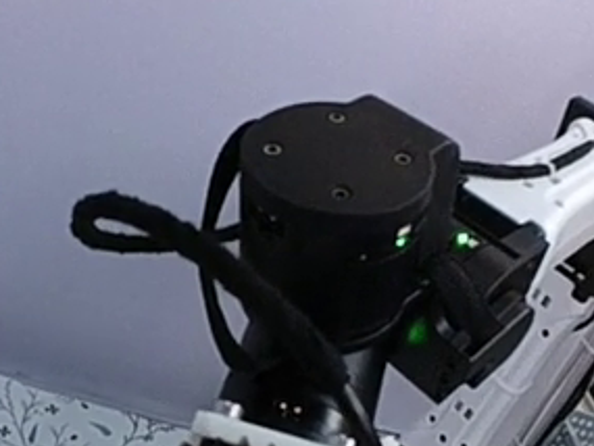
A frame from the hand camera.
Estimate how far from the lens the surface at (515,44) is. ~64.6 cm
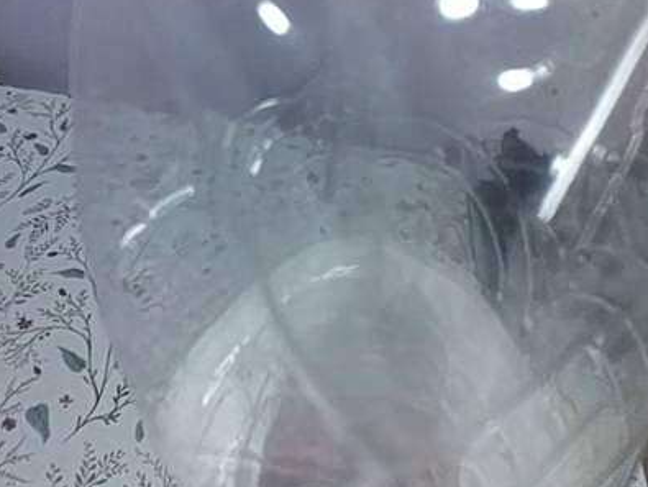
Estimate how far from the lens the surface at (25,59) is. ~72.9 cm
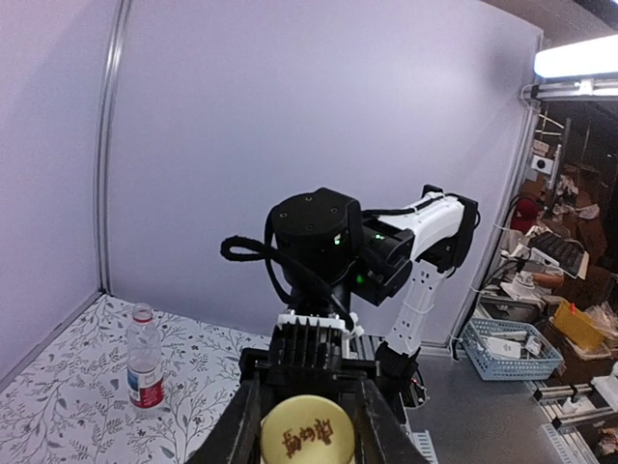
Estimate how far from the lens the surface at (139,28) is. ~63.7 cm
